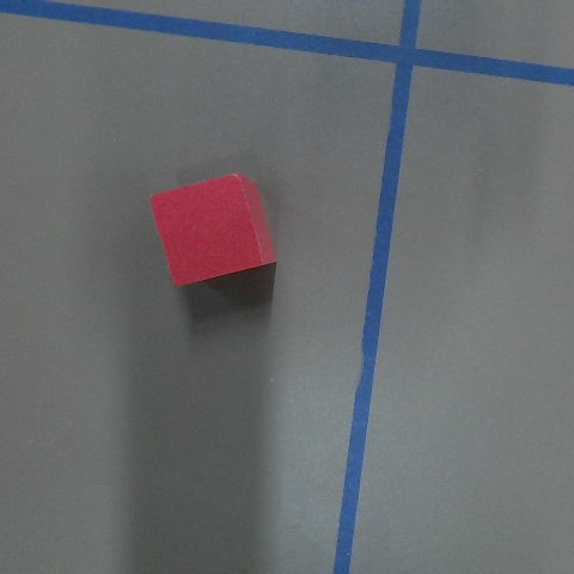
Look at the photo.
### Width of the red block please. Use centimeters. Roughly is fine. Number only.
6

